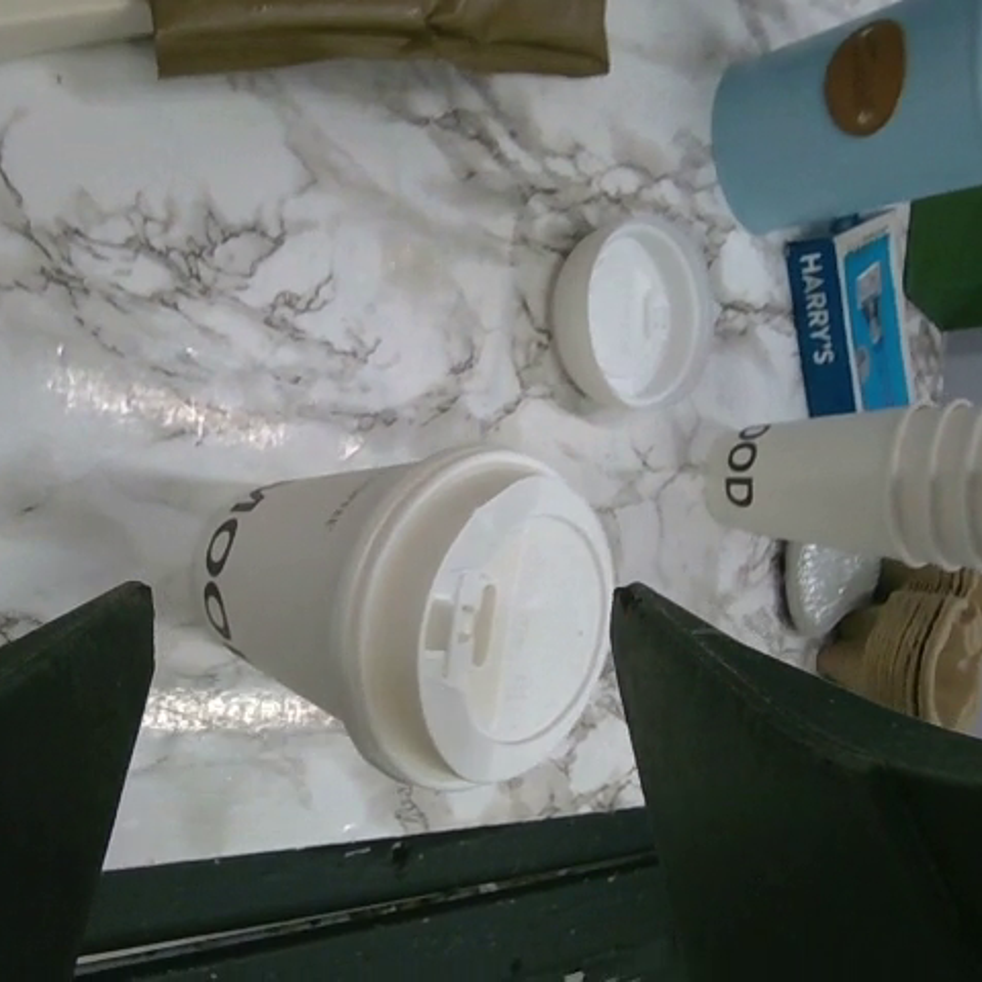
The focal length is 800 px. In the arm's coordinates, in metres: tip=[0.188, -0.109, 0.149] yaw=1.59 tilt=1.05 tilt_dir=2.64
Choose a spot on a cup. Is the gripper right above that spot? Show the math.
Cup: at (426, 598)
Going straight down, the gripper lands at: (112, 553)
Error right in the picture ≈ 0.025 m
Error up in the picture ≈ -0.003 m
Picture right, in the arm's axes = (cos(yaw), sin(yaw)) = (cos(1.59), sin(1.59)) = (-0.019, 1.000)
Picture up, in the arm's axes = (-sin(yaw), cos(yaw)) = (-1.000, -0.019)
Move = error right * picture right + error up * picture up = 0.025 * (-0.019, 1.000) + (-0.003) * (-1.000, -0.019) = (0.003, 0.025) m
Target = tip + move = (0.188, -0.109) + (0.003, 0.025) = (0.191, -0.084) m
Length of the move = sqrt(0.003^2 + 0.025^2) = 0.025 m
Lined up (within 0.02 m)? 0.025 >= 0.02, so no
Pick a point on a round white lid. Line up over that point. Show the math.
Round white lid: at (518, 612)
Going straight down, the gripper lands at: (112, 553)
Error right in the picture ≈ 0.057 m
Error up in the picture ≈ -0.010 m
Picture right, in the arm's axes = (cos(yaw), sin(yaw)) = (cos(1.59), sin(1.59)) = (-0.019, 1.000)
Picture up, in the arm's axes = (-sin(yaw), cos(yaw)) = (-1.000, -0.019)
Move = error right * picture right + error up * picture up = 0.057 * (-0.019, 1.000) + (-0.010) * (-1.000, -0.019) = (0.009, 0.057) m
Target = tip + move = (0.188, -0.109) + (0.009, 0.057) = (0.197, -0.052) m
Length of the move = sqrt(0.009^2 + 0.057^2) = 0.058 m
Already lined up (within 0.02 m)? 0.058 >= 0.02, so no
